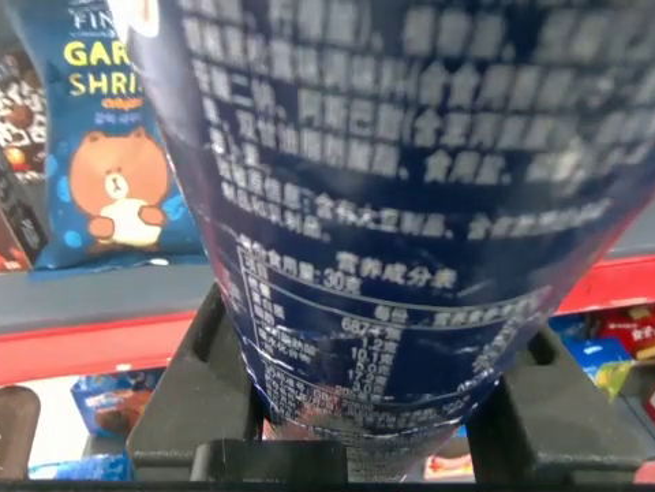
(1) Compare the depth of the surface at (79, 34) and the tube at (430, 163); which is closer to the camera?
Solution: The tube at (430, 163).
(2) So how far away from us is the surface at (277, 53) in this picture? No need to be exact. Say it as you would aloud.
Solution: Three centimetres.
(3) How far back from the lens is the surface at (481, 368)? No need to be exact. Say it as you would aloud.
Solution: Seven centimetres.
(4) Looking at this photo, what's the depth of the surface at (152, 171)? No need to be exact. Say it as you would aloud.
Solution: Thirty-four centimetres.
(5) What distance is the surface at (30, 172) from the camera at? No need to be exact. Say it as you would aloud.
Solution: Forty-nine centimetres.
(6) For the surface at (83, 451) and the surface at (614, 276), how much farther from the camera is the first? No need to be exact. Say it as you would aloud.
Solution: Twenty-seven centimetres.
